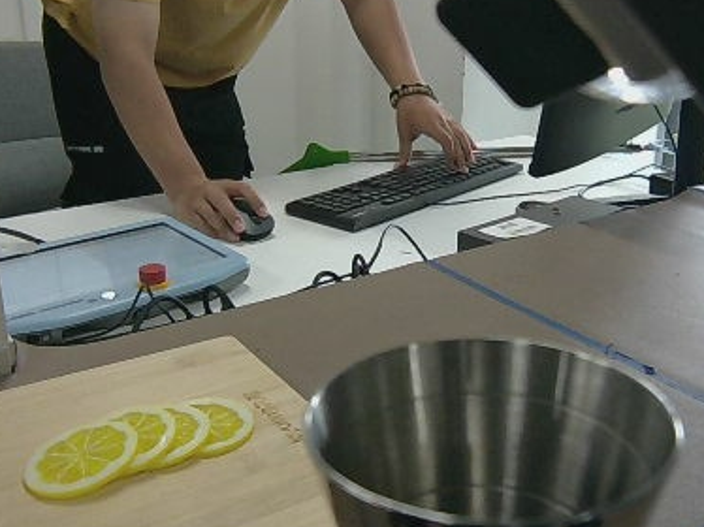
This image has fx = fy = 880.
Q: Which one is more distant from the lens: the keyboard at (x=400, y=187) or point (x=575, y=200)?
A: keyboard at (x=400, y=187)
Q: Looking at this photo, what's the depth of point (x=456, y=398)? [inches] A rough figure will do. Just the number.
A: 7
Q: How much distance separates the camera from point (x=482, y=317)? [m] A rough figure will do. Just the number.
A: 0.70
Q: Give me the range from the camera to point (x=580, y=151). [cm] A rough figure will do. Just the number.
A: 103
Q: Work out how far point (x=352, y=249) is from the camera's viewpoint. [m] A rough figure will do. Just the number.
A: 1.15
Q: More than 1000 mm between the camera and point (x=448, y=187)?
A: Yep
